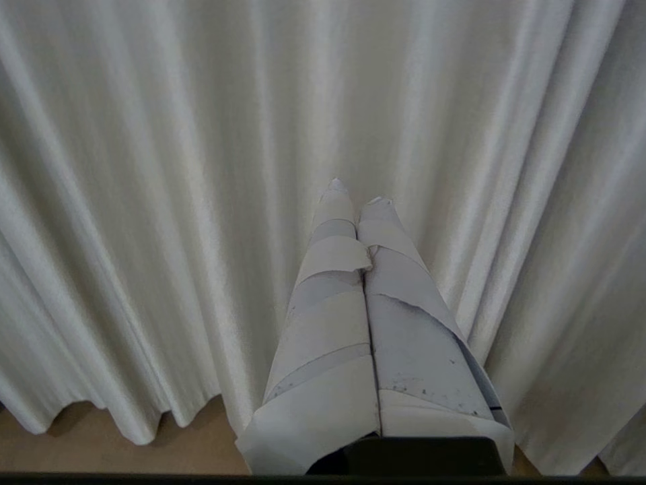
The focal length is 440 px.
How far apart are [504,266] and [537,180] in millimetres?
147

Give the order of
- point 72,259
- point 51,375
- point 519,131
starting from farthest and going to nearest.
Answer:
point 51,375 → point 72,259 → point 519,131

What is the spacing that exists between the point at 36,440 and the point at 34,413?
133 millimetres

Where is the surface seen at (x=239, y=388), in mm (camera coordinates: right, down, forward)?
(-176, 307, 902)

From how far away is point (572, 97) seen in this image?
1.590 feet

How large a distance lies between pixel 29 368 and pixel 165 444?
389mm

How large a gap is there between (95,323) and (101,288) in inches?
3.35

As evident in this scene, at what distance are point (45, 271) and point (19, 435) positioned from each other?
29.88 inches

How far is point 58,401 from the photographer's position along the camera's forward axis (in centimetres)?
110.0

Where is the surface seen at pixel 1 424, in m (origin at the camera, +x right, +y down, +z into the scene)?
(-0.906, 0.513, 1.183)

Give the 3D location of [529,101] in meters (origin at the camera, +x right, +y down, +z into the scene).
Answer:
(0.234, -0.159, 0.491)

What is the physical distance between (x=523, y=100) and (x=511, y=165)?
8.1cm

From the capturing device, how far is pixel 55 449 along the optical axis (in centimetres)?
112.9

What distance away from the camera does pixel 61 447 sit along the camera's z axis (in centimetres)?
113.5

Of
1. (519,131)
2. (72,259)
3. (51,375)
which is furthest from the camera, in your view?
(51,375)

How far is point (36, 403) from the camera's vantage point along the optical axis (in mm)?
1072

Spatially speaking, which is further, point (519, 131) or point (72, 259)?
point (72, 259)

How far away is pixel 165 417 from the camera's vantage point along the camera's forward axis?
1.18m

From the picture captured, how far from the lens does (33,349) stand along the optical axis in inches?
37.16

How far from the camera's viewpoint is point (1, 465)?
3.608 feet

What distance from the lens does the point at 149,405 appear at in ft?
3.52

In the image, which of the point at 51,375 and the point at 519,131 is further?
the point at 51,375
